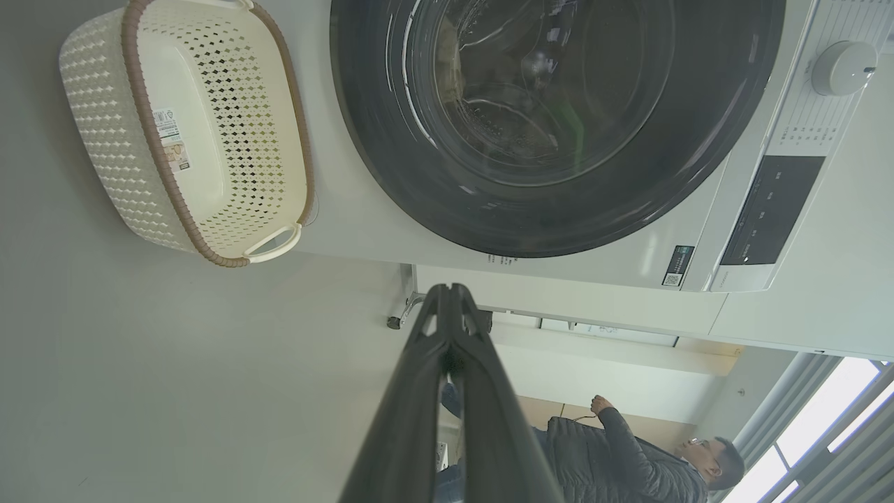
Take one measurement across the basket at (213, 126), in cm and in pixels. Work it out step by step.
Actual size ~ 24.5 cm
Opposite edges: (90, 156), (301, 105)
Apparent size = sqrt((301 - 90)**2 + (156 - 105)**2) = 217 px
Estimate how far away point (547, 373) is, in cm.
419.9
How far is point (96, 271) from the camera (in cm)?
36.7
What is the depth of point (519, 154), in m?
0.470
